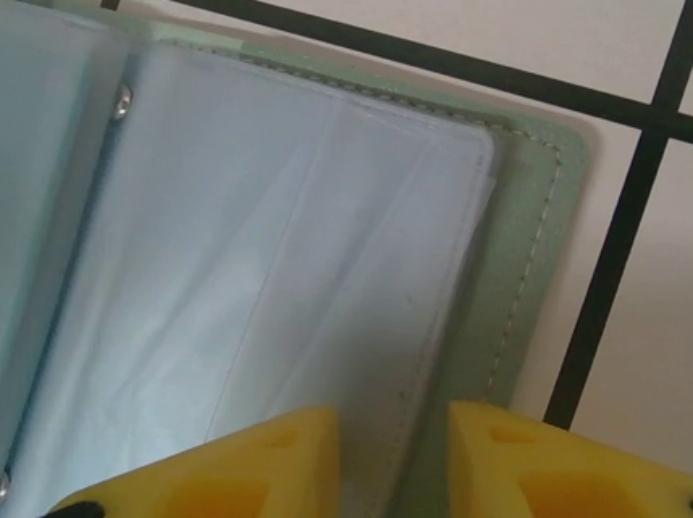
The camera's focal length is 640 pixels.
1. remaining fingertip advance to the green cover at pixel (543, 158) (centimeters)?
About 2.2 centimeters.
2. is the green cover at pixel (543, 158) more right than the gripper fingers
Yes.
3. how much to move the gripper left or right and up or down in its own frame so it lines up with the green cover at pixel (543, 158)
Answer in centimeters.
2.3 centimeters to the right / 3.5 centimeters up.
